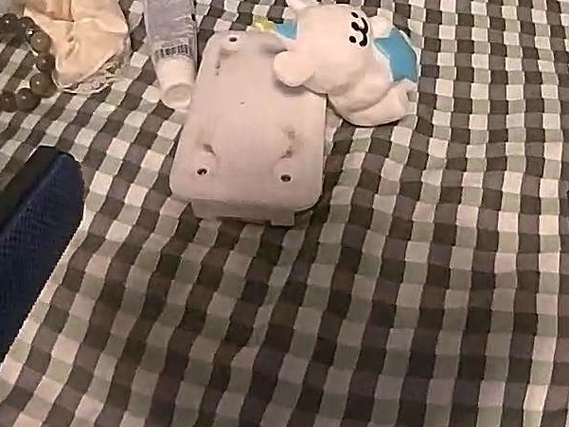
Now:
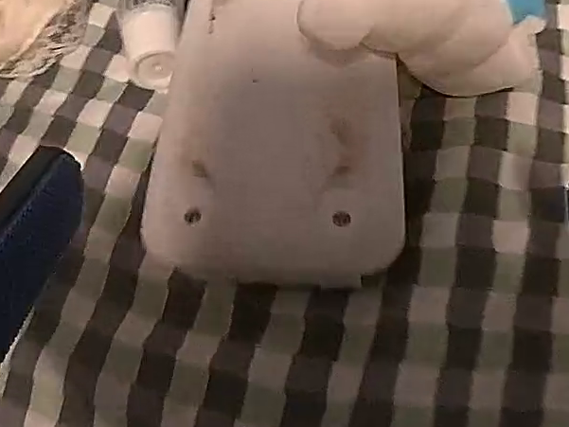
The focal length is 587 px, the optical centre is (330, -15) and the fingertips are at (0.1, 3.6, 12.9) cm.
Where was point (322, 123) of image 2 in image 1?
[280, 127]
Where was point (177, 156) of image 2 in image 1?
[193, 141]
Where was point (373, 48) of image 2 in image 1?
[311, 89]
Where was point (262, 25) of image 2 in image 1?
[249, 71]
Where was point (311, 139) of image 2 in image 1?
[272, 135]
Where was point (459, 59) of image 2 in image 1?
[360, 101]
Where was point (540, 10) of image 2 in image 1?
[413, 77]
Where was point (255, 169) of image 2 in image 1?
[239, 149]
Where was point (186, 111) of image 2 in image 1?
[200, 116]
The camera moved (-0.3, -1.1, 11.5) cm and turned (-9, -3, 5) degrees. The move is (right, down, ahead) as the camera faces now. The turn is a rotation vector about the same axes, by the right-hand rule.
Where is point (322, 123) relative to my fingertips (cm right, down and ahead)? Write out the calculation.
Same point in image 1: (280, 127)
Lens distortion: small
Without the rotation = (280, 127) rotated by (9, 3, -5) degrees = (320, 34)
Disparity in y = 34 − 123 = -89 px
Pixels from centre = 34 − (-15) = 49 px
Depth = (focal length × move down − pixels from centre × move ahead) / disparity = (587 × (-1.1) − 49 × 11.5) / (-89) = (-645.7 − 563.5) / (-89) = -1209.2 / (-89) = 13.6 cm
Right of the camera = (x − centre x) × depth / focal length = (322 − 330) × 13.6 / 587 = -0.2 cm
Down from the camera = (y − centre y) × depth / focal length = (123 − (-15)) × 13.6 / 587 = 3.2 cm
From the fingertips = (right, down, depth) − fingertips = (-0.2, 3.2, 13.6) − (0.1, 3.6, 12.9) = (-0.3, -0.4, 0.7) cm
Between the fingers? maybe
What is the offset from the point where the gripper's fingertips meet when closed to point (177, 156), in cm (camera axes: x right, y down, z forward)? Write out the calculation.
Same point in image 1: (193, 141)
Lens distortion: large, but it mostly cancels out here
Without the rotation = (193, 141) rotated by (9, 3, -5) degrees = (238, 54)
Disparity in y = 54 − 156 = -102 px
Pixels from centre = 54 − (-15) = 69 px
Depth = (focal length × move down − pixels from centre × move ahead) / disparity = (587 × (-1.1) − 69 × 11.5) / (-102) = (-645.7 − 793.5) / (-102) = -1439.2 / (-102) = 14.1 cm
Right of the camera ≈ -3.9 cm
Down from the camera ≈ 4.3 cm
From the fingertips = (right, down, depth) − fingertips = (-3.9, 4.3, 14.1) − (0.1, 3.6, 12.9) = (-4.0, 0.7, 1.2) cm
Between the fingers? maybe
